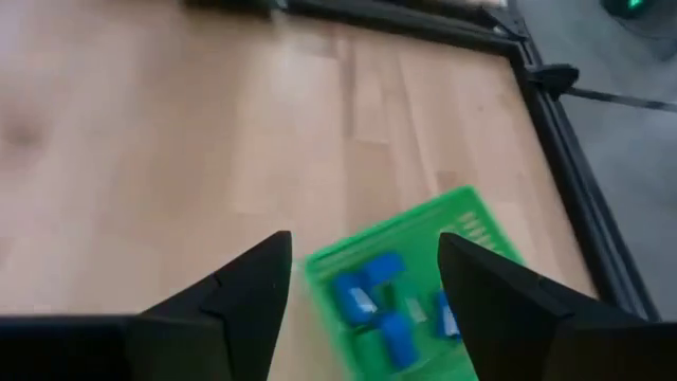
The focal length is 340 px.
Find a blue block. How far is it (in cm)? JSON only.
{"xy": [394, 323], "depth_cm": 23.5}
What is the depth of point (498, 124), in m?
0.387
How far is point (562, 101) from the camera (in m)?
0.418
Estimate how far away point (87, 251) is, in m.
0.229
